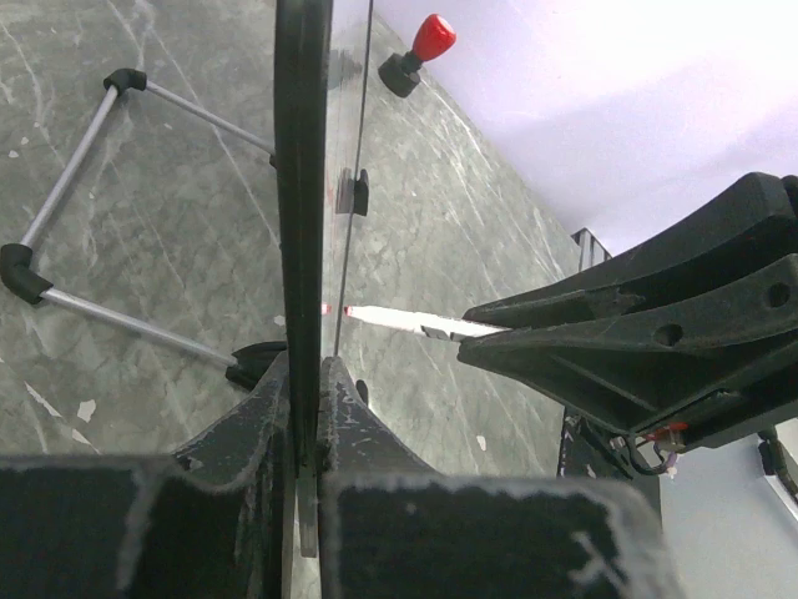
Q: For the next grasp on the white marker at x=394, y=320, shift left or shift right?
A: Right.
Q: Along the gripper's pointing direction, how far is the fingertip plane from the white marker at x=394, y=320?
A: Around 0.060 m.
